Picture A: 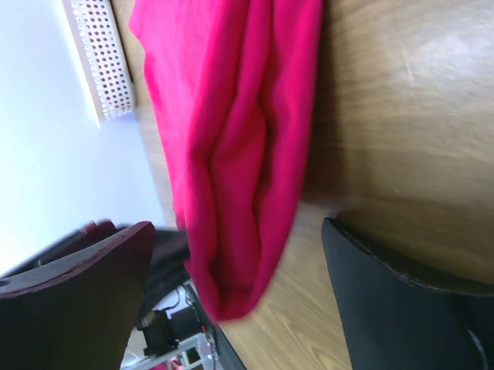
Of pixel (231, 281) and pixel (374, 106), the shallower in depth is pixel (374, 106).
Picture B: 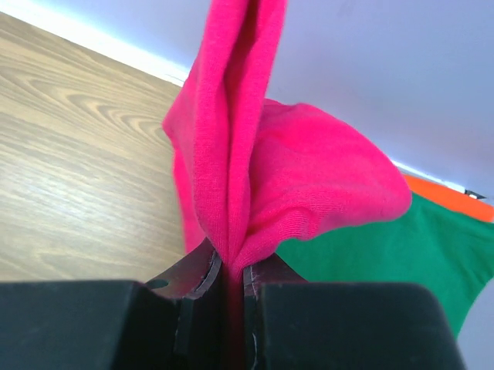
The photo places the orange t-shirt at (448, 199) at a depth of 0.319 metres.
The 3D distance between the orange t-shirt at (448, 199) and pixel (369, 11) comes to 0.223 metres.
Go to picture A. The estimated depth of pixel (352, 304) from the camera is 0.110 metres.
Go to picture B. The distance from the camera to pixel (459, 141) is 0.297 metres.
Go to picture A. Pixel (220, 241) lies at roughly 0.133 metres from the camera.
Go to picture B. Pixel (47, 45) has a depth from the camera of 0.354 metres.
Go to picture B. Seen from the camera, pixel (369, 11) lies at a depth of 0.191 metres.
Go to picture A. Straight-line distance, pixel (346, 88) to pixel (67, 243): 0.180 metres.
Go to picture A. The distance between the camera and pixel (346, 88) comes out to 0.105 metres.
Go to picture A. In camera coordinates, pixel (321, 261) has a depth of 0.152 metres.
